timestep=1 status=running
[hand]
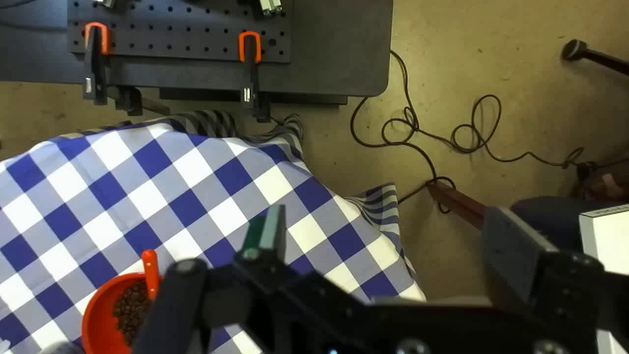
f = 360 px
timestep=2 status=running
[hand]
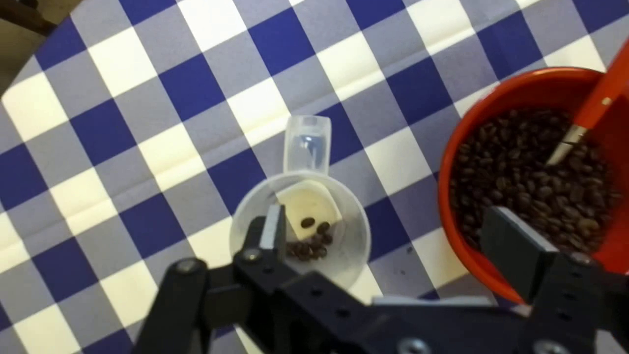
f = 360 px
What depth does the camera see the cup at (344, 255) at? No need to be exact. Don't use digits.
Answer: Twenty-eight centimetres
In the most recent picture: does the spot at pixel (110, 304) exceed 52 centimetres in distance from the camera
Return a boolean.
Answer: False
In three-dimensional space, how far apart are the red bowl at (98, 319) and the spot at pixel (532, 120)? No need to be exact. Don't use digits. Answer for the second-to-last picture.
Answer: One hundred forty-three centimetres
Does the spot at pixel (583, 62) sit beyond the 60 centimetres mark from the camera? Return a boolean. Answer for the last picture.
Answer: False
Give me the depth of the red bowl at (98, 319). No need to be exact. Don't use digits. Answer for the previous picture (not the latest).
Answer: Fifty centimetres
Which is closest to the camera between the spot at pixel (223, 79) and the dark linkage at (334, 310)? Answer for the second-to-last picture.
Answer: The dark linkage at (334, 310)
